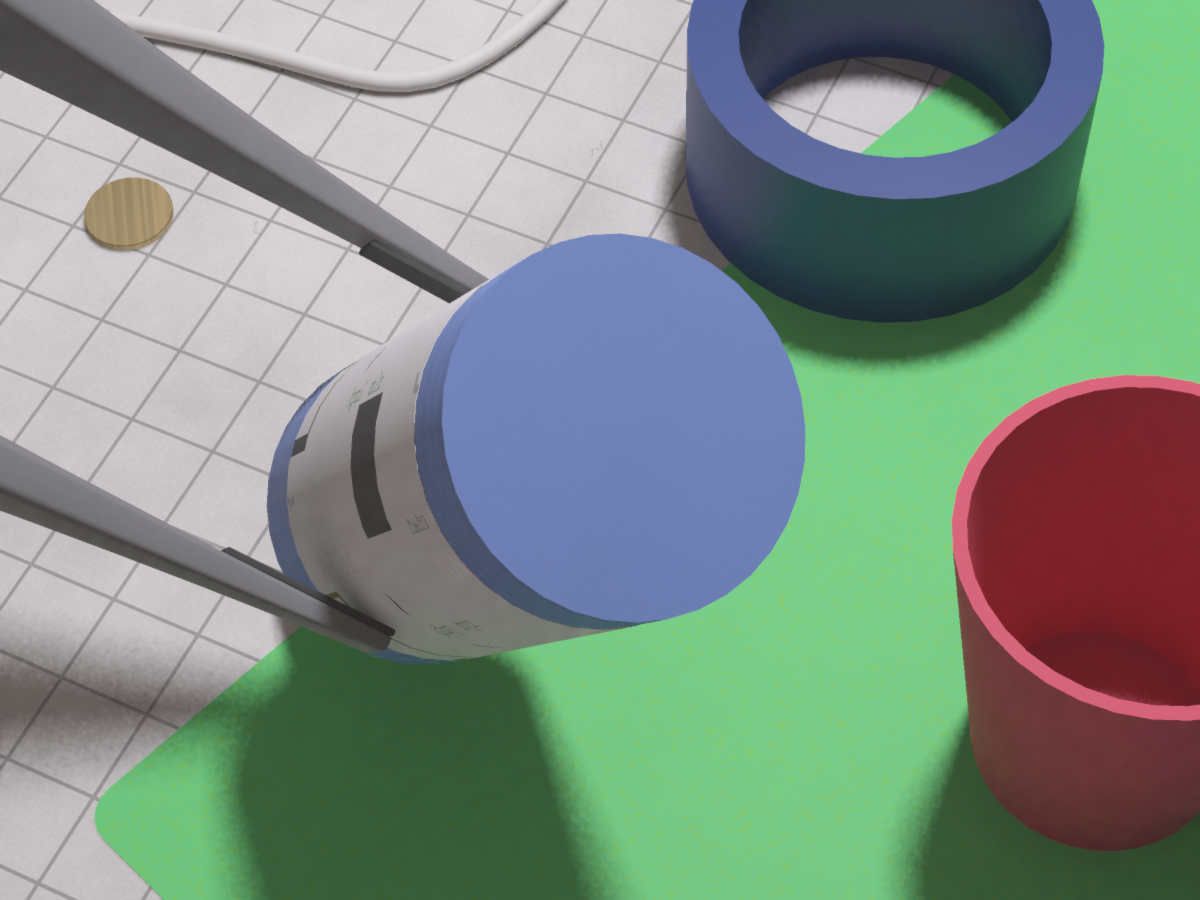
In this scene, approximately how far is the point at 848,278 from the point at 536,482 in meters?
0.216

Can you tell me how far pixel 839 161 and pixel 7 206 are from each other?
0.218m

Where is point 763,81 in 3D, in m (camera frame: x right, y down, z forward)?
(0.043, -0.097, 0.665)

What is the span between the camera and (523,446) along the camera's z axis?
41.8 cm

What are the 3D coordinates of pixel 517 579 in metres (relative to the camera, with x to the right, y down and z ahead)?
(-0.013, 0.021, 0.415)

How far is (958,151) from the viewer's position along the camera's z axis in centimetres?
59.7

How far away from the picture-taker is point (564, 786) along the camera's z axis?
561mm

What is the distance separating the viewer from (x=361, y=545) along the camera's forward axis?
466 millimetres

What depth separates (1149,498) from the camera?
540 mm

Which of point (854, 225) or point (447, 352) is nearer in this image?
point (447, 352)

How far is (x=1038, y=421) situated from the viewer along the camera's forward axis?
0.515m

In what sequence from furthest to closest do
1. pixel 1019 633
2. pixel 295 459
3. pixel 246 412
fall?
pixel 246 412 → pixel 1019 633 → pixel 295 459

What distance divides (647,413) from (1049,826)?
17.1cm

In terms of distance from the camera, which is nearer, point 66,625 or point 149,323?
point 66,625

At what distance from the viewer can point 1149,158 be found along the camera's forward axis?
2.155 feet

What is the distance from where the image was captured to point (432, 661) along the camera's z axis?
517 millimetres

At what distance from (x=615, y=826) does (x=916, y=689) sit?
7.6 cm
